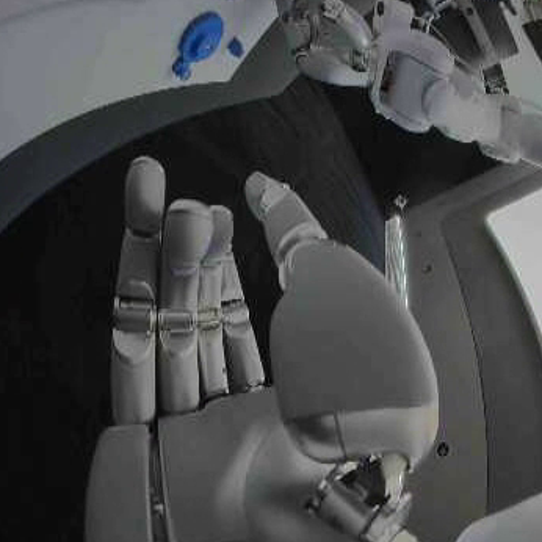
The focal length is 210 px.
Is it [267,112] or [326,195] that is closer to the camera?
[267,112]

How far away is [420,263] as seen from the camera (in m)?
1.743

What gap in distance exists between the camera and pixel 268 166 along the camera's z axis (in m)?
1.040

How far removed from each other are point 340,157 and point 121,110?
7.276ft

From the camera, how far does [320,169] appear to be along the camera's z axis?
154.5 centimetres

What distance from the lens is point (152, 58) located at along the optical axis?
166mm

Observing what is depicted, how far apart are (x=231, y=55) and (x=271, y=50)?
0.471 ft

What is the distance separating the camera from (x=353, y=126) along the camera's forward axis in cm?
242.9

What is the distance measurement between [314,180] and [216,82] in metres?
1.167

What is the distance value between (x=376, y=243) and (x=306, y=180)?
1395mm

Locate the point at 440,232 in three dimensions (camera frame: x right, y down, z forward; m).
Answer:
(1.760, -0.312, 1.757)

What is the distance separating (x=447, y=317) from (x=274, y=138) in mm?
1564

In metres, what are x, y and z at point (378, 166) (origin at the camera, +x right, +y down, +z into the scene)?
(1.442, -1.112, 2.483)

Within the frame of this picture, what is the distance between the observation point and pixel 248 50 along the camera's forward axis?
294mm

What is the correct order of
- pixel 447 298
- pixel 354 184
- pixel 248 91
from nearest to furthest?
pixel 248 91 < pixel 447 298 < pixel 354 184

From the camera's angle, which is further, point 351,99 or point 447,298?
point 351,99

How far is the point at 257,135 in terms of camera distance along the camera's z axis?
1037mm

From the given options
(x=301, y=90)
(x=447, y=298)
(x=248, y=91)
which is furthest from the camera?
(x=301, y=90)

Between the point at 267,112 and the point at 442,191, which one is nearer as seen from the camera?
the point at 267,112

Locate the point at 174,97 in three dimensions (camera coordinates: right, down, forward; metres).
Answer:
(-0.154, -0.224, 0.274)

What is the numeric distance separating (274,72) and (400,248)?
7.190 ft

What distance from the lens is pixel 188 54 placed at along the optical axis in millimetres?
190

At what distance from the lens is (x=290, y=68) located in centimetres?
52.3
